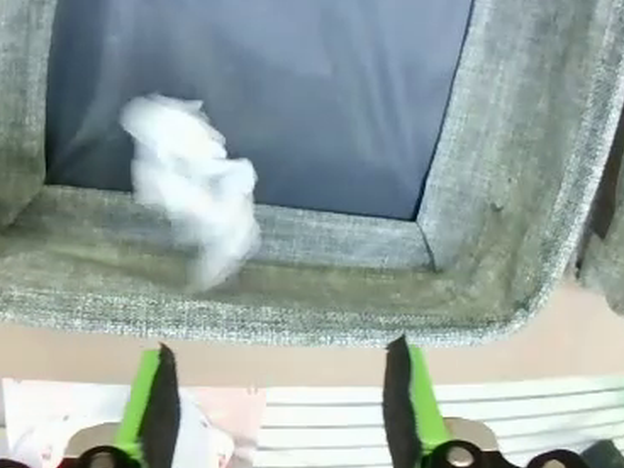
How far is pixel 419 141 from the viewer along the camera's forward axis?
1.245 ft

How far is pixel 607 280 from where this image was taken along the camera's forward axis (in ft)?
1.250

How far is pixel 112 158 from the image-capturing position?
0.345 metres

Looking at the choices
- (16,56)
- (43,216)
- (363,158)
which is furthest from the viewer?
(363,158)

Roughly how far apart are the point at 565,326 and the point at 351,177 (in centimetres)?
26.0

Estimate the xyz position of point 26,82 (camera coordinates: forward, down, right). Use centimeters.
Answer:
(31.1, -8.5, -15.8)

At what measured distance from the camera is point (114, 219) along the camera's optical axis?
14.03 inches

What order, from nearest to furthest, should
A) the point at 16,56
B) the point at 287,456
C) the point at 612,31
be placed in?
the point at 612,31 → the point at 16,56 → the point at 287,456

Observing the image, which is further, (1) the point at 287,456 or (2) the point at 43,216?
(1) the point at 287,456

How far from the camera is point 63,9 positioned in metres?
0.299

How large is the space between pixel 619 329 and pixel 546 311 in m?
0.102

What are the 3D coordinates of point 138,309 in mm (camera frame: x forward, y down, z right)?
(305, 39, -88)

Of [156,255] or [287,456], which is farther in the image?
[287,456]

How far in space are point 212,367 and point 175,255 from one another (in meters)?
0.112

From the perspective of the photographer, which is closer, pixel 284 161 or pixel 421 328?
pixel 421 328

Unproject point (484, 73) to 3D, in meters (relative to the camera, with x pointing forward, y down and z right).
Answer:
(0.351, -0.094, 0.104)

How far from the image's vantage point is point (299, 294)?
0.338 metres

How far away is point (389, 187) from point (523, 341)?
0.679ft

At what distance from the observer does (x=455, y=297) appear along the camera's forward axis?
1.146 ft

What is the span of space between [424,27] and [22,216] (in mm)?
266

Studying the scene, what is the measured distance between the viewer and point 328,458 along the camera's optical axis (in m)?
0.644

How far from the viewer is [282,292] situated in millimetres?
336

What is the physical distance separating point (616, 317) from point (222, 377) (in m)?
0.358
